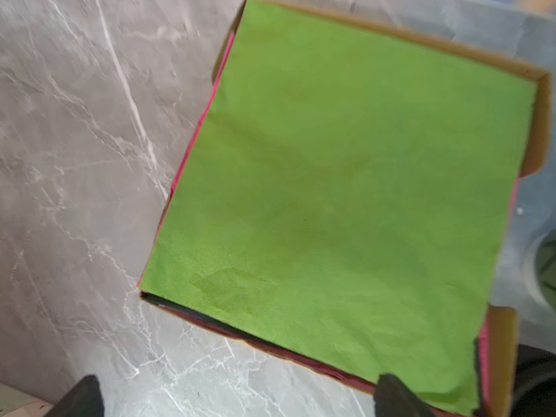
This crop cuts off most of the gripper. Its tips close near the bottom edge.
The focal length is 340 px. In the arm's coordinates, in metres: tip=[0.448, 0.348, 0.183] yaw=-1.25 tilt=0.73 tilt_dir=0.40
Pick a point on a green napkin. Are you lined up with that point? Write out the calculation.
Green napkin: at (334, 223)
Where the gripper would land if lowered vertically: (253, 347)
Offset right in the picture ≈ 0.051 m
Offset up in the picture ≈ 0.069 m
Picture right, in the arm's axes = (cos(yaw), sin(yaw)) = (cos(-1.25), sin(-1.25)) = (0.315, -0.949)
Picture up, in the arm's axes = (-sin(yaw), cos(yaw)) = (0.949, 0.315)
Move = offset right * picture right + offset up * picture up = 0.051 * (0.315, -0.949) + 0.069 * (0.949, 0.315) = (0.082, -0.027) m
New position = tip + move = (0.448, 0.348) + (0.082, -0.027) = (0.530, 0.321) m
Length of the move = sqrt(0.082^2 + (-0.027)^2) = 0.086 m
Lined up (within 0.02 m)? 0.086 >= 0.02, so no
